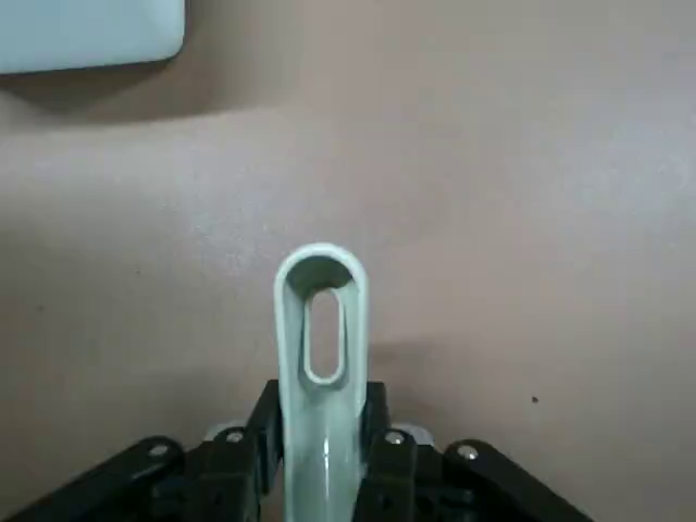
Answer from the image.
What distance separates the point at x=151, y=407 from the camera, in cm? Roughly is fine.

Around 23 centimeters.

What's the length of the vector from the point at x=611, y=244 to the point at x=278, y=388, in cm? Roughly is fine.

It comes to 20 centimeters.

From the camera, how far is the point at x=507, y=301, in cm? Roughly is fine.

Around 23 centimeters.

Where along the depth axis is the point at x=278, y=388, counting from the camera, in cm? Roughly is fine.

About 14 centimeters.

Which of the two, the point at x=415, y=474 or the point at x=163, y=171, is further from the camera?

Looks like the point at x=163, y=171.

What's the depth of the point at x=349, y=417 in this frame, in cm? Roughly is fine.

Maybe 14 centimeters.

